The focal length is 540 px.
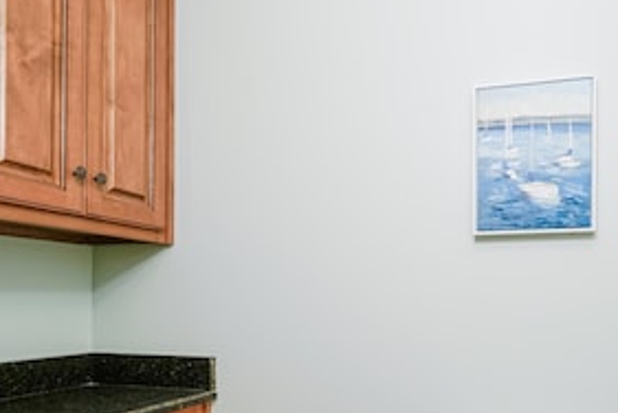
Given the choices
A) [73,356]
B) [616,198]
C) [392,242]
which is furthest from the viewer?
[73,356]

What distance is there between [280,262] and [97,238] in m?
0.62

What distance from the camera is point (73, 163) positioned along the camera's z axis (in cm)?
153

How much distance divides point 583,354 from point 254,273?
3.16 feet

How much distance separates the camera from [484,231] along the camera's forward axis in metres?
1.36

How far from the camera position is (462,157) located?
4.72 ft

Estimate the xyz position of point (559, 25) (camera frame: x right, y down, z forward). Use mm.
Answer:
(652, -457, 1392)

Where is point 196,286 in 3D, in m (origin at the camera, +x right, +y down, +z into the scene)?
(-0.33, 0.26, 1.75)

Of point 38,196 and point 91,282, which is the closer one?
point 38,196

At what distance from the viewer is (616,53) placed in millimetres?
1318

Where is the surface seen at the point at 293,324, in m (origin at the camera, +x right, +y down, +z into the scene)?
(-0.03, 0.35, 1.58)

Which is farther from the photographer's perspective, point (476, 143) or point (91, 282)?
point (91, 282)

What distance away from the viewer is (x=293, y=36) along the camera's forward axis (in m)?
1.72

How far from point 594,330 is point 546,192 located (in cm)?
37

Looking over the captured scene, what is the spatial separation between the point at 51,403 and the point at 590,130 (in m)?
1.58

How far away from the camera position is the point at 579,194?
1282 millimetres

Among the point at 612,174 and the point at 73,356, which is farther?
the point at 73,356

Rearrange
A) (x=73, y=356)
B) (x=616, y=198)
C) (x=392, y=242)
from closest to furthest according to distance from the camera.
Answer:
(x=616, y=198) → (x=392, y=242) → (x=73, y=356)

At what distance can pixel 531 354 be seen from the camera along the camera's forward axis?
1.28 m

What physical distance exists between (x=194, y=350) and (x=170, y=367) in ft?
0.33

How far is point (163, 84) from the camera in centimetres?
183

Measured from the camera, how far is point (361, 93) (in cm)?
160

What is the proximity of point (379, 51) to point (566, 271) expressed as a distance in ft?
2.61
